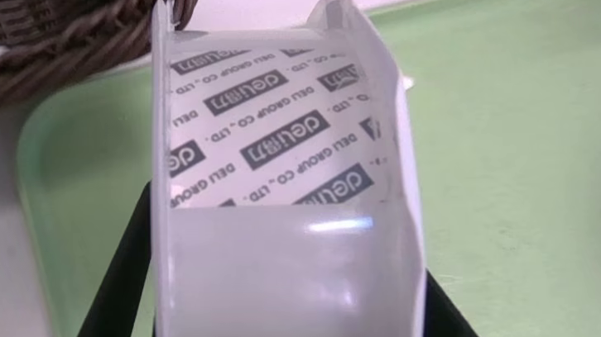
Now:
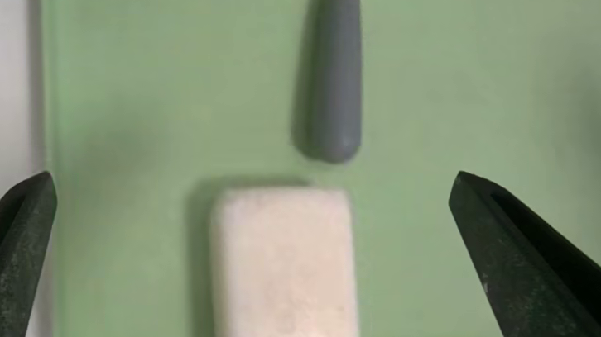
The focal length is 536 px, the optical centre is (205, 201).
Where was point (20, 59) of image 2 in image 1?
[39, 334]
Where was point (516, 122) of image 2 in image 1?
[583, 243]
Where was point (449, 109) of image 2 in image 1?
[497, 253]
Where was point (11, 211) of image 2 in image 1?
on the gripper
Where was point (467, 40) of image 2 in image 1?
[501, 168]
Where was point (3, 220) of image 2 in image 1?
on the gripper
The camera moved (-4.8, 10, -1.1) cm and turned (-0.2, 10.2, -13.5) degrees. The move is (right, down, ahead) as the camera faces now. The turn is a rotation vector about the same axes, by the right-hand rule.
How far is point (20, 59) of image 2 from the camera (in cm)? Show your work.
Same point in image 1: (39, 334)
Lens distortion: small
Corrected for the turn = (39, 334) rotated by (0.2, -10.2, 13.5) degrees = (-101, 285)
Disparity in y = 285 - 59 = 226 px
Pixels from centre = 285 - 201 = 84 px
Depth = (focal length * move down - pixels from centre * move ahead) / disparity = (536 * 10 - 84 * (-1.1)) / 226 = (5360 - (-92.4)) / 226 = 5452.4 / 226 = 24.1 cm
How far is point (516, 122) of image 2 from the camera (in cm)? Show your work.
Same point in image 1: (583, 243)
Lens distortion: small
Corrected for the turn = (583, 243) rotated by (0.2, -10.2, 13.5) degrees = (438, 305)
Disparity in y = 305 - 122 = 183 px
Pixels from centre = 305 - 201 = 104 px
Depth = (focal length * move down - pixels from centre * move ahead) / disparity = (536 * 10 - 104 * (-1.1)) / 183 = (5360 - (-114.4)) / 183 = 5474.4 / 183 = 29.9 cm
